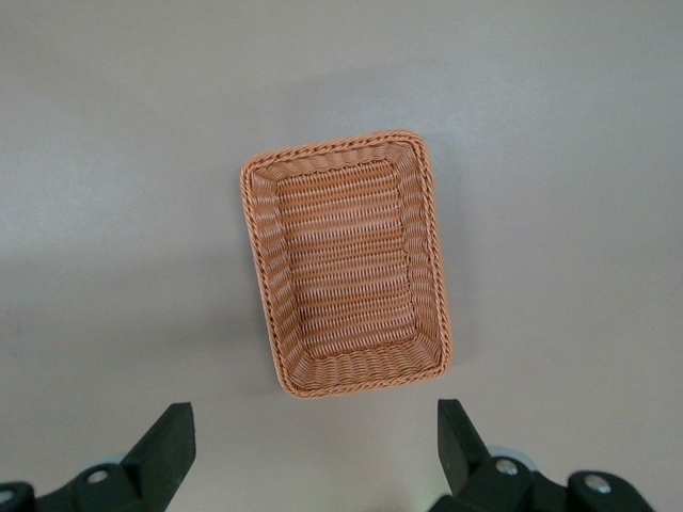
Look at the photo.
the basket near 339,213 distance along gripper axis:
44 cm
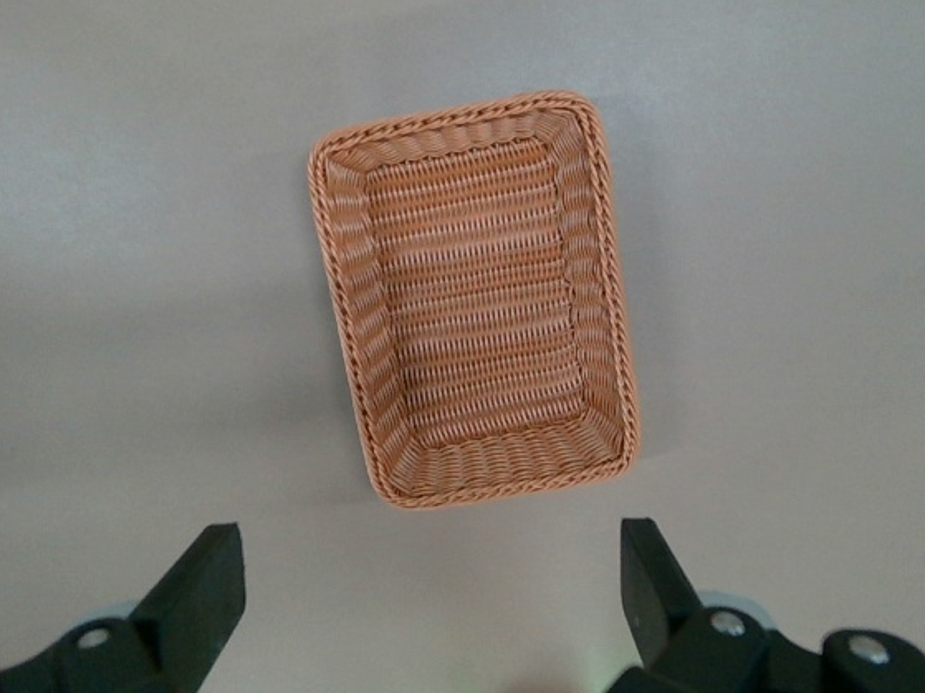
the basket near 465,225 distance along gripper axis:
44 cm
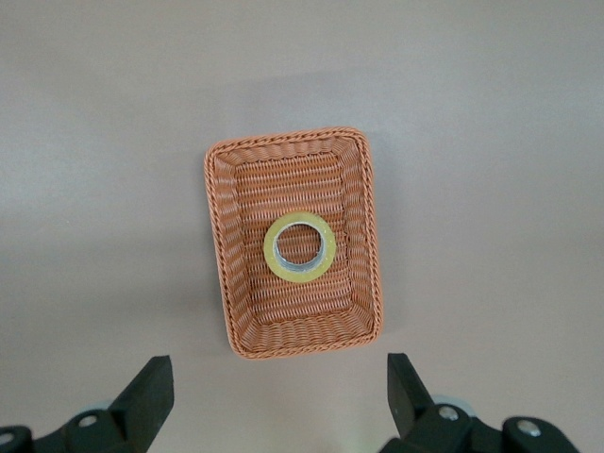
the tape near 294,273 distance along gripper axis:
42 cm
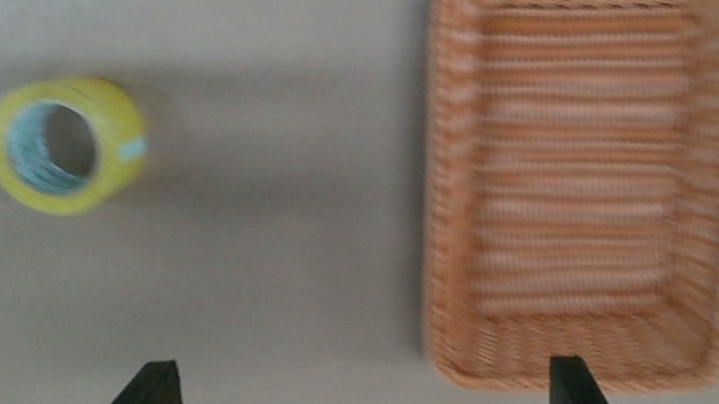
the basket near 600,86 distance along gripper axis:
36 cm
